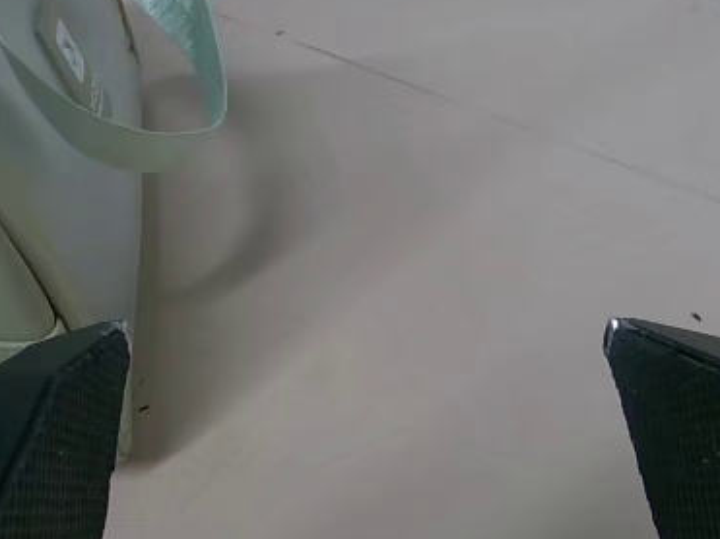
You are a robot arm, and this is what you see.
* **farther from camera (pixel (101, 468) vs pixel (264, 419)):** pixel (264, 419)
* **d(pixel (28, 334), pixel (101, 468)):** 8.2 cm
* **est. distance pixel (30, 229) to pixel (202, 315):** 9.0 cm
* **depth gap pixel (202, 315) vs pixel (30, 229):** 8.5 cm
